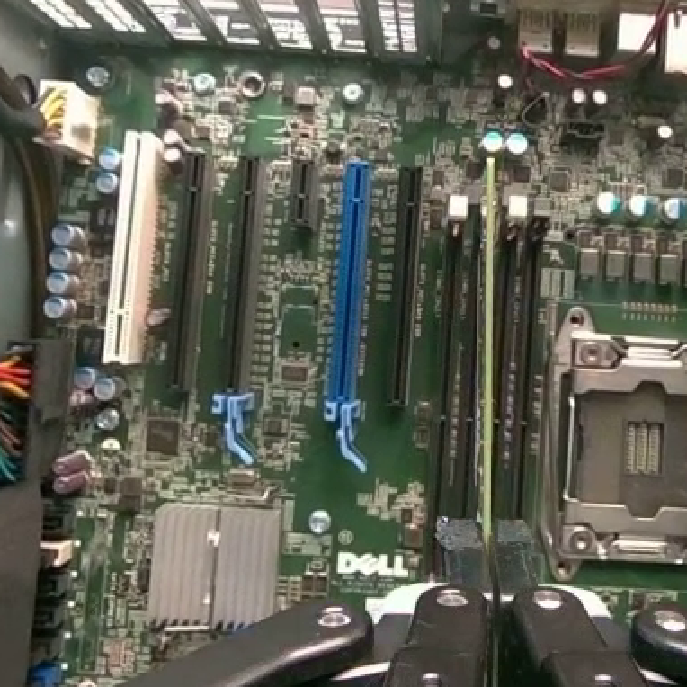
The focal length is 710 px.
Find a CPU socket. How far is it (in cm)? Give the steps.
Location: (644, 477)
Endpoints: (640, 562), (651, 339)
Span in pixels = sqrt((651 - 640)**2 + (562 - 339)**2) = 223 px
True span ~ 8.4 cm
Distance = focal length * true span / span in pixels = 710 * 8.4 / 223 = 26.7 cm
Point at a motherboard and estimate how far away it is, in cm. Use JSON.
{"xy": [373, 304], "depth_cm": 27.3}
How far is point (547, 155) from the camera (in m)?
0.279
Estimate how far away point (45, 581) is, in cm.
25.3
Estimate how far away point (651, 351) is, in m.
0.271
